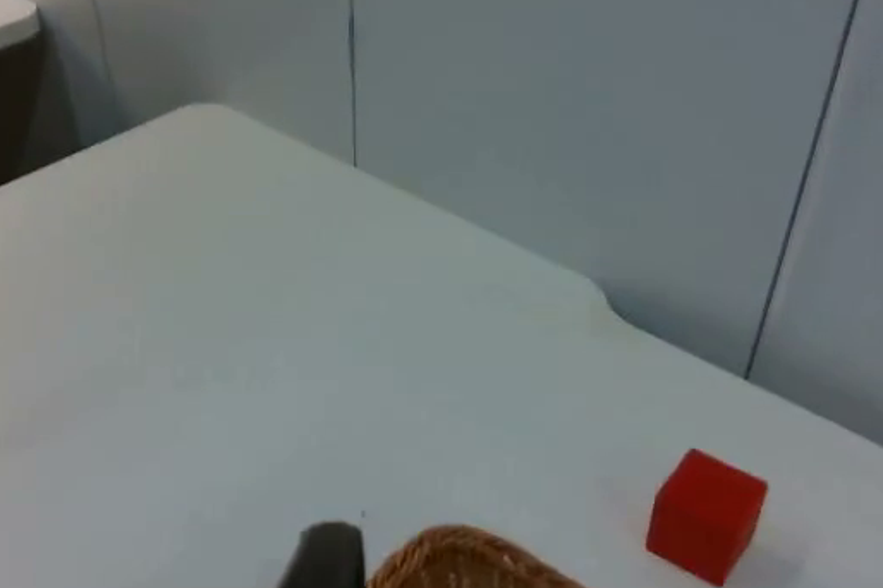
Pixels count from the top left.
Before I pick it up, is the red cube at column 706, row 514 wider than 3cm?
yes
